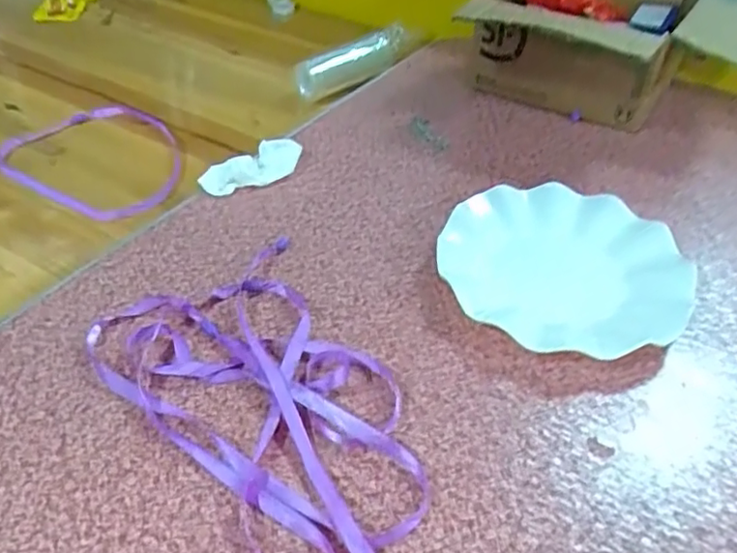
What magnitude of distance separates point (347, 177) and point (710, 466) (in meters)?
0.365

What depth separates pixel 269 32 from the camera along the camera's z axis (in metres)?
0.917

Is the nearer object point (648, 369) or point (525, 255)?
point (648, 369)

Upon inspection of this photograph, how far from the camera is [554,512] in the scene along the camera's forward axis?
337 mm

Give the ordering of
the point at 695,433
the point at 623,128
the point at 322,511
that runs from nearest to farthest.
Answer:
the point at 322,511, the point at 695,433, the point at 623,128

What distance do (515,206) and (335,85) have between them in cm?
32.2

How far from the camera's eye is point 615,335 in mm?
414

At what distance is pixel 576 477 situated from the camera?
35.1 cm

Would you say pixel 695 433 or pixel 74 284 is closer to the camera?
pixel 695 433

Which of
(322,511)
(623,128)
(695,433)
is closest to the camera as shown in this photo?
(322,511)

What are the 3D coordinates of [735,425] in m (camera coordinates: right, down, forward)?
(0.229, 0.093, 0.376)

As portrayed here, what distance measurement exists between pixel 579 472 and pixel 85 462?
293mm

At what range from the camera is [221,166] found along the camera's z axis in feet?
1.788

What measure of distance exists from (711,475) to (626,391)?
0.067m

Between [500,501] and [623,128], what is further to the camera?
[623,128]

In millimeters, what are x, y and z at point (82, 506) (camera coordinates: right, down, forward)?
(-162, 130, 341)

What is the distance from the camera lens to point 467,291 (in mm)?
435

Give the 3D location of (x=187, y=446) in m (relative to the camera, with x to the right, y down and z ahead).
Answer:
(-0.110, 0.103, 0.367)

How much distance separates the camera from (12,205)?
0.598 metres

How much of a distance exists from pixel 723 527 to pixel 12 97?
0.844 meters

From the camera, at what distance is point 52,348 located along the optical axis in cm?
42.2

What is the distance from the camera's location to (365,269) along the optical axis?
1.571 ft

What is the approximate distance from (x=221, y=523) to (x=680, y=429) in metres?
0.280
